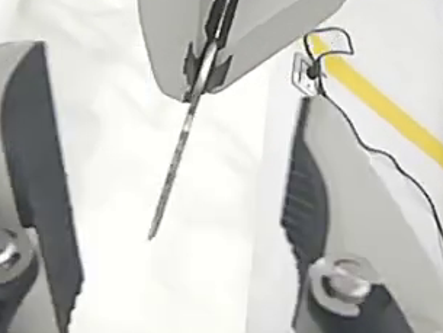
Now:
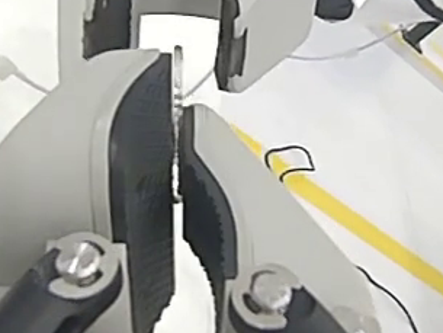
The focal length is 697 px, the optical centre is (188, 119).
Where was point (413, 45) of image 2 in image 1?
out of view
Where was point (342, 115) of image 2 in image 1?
out of view
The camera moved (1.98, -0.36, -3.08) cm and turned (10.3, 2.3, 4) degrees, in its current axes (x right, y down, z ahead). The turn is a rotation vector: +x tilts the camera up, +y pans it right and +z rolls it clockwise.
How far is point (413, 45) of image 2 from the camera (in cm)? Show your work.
Same point in image 1: out of view, so can't triangulate
Estimated depth ≈ 372.2 cm
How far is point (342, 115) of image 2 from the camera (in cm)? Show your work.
Same point in image 1: out of view, so can't triangulate
Estimated depth ≈ 262.9 cm
